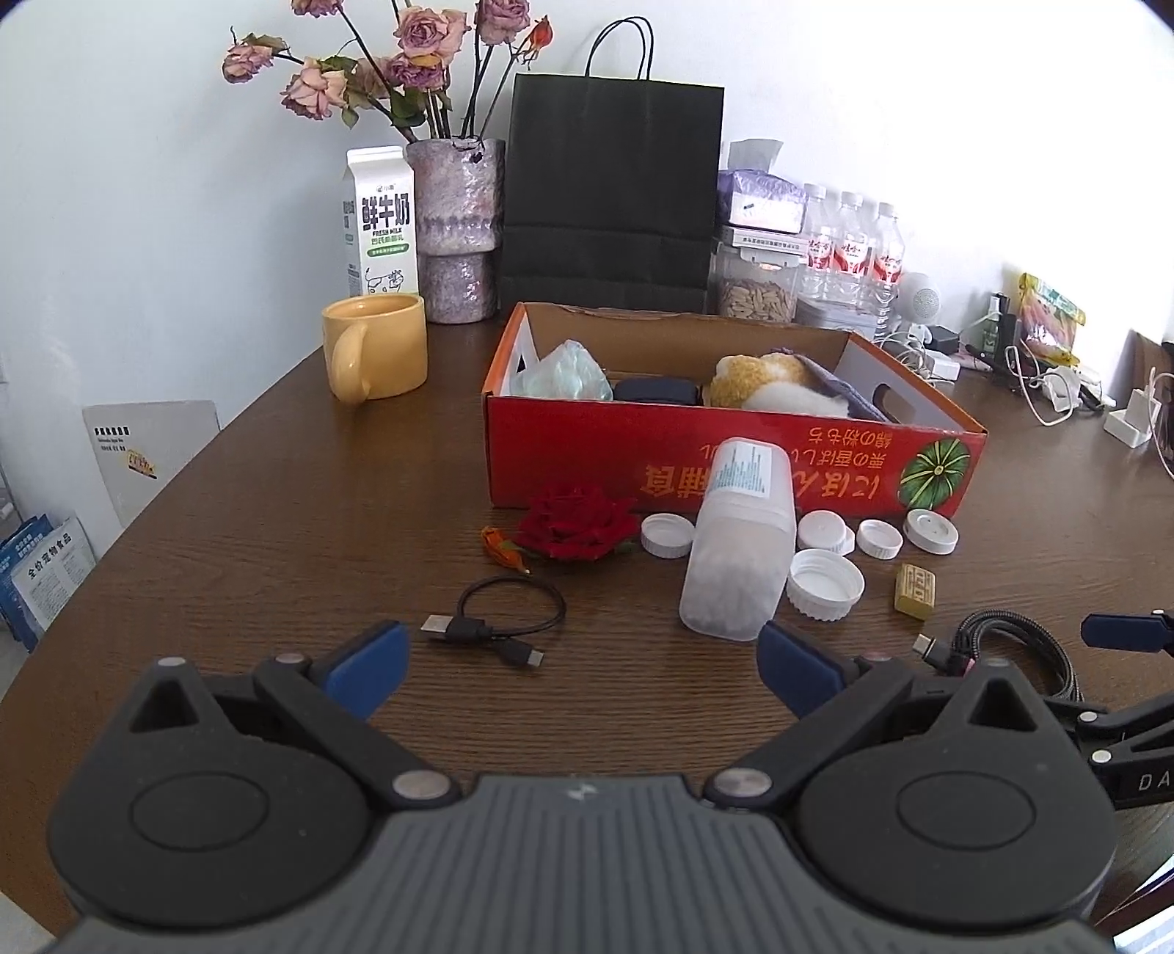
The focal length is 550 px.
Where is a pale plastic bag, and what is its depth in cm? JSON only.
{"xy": [569, 372], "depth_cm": 32.3}
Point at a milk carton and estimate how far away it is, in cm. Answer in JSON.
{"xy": [381, 183], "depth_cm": 51.0}
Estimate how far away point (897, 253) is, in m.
0.650
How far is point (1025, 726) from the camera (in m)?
0.061
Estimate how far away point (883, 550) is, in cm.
28.6
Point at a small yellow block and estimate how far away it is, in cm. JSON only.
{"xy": [915, 584], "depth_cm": 25.2}
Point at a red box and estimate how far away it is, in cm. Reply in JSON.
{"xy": [646, 452], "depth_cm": 29.3}
